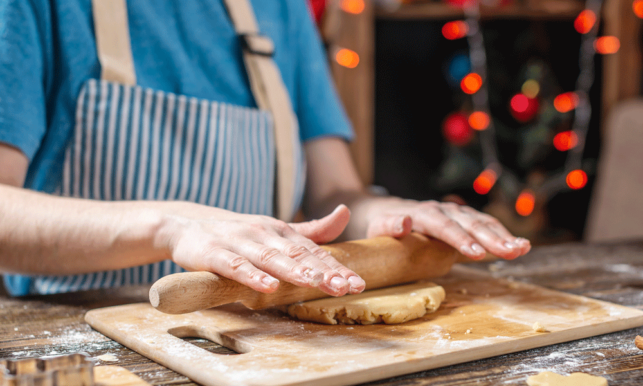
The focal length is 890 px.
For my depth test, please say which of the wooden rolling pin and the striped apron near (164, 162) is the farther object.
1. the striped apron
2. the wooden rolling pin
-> 1. the striped apron
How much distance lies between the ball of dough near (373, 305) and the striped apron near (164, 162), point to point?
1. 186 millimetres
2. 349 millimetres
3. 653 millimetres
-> 2. 349 millimetres
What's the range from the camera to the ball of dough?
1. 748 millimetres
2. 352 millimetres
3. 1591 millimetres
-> 1. 748 millimetres
